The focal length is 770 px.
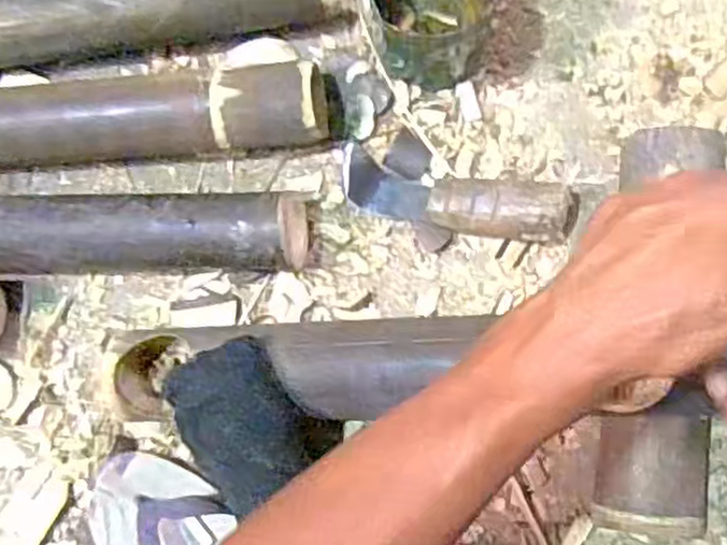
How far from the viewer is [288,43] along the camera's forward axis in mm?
692

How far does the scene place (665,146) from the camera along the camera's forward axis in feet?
1.852

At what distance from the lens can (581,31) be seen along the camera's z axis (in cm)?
64.6

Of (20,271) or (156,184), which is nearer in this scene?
(20,271)

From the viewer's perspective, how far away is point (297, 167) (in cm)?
67.2

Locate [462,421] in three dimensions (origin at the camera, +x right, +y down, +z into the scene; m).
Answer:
(0.041, 0.061, 0.305)

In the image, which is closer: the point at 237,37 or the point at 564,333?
the point at 564,333

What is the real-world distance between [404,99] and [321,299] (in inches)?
7.21

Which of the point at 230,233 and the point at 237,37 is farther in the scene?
the point at 237,37

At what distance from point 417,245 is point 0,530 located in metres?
0.441

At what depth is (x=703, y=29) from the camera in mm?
624

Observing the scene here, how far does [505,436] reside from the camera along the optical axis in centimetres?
30.2

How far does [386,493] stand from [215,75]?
0.433m

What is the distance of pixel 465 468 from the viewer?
0.296 metres

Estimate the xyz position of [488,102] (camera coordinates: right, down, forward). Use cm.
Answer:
(10.9, -14.4, 65.1)

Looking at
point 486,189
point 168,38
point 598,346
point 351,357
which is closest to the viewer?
point 598,346

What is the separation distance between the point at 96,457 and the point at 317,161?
0.316m

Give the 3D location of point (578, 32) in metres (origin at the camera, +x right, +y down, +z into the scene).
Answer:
(0.184, -0.203, 0.646)

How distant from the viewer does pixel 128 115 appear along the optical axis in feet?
2.092

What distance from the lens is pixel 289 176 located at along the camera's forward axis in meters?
0.677

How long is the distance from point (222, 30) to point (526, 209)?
1.022 ft

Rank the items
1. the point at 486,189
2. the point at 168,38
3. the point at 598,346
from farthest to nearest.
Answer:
the point at 168,38
the point at 486,189
the point at 598,346

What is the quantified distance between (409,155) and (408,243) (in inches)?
2.94
